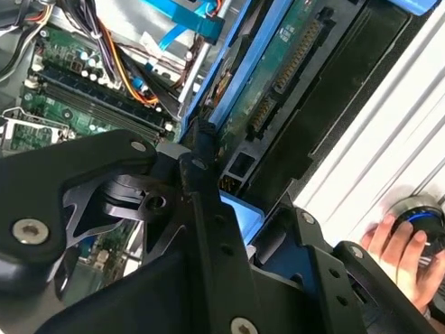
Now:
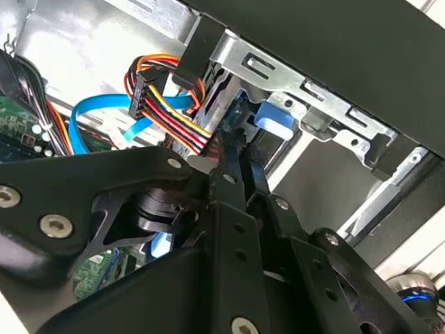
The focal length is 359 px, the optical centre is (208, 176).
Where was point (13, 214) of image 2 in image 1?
on the gripper
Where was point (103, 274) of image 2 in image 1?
hidden
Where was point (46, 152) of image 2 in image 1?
[91, 76]
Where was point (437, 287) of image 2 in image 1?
[443, 209]
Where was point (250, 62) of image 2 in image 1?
out of view
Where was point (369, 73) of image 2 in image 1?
out of view
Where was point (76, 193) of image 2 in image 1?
on the gripper
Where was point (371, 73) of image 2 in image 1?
out of view
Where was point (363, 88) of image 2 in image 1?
out of view
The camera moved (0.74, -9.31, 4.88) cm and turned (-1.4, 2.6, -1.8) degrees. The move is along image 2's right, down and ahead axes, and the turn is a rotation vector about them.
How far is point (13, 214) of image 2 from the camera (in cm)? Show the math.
Same point in image 1: it moves with the camera, so can't triangulate
Estimated depth ≈ 7.0 cm
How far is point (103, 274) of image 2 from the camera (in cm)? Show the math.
Same point in image 1: hidden, so can't triangulate
Estimated depth ≈ 39.6 cm
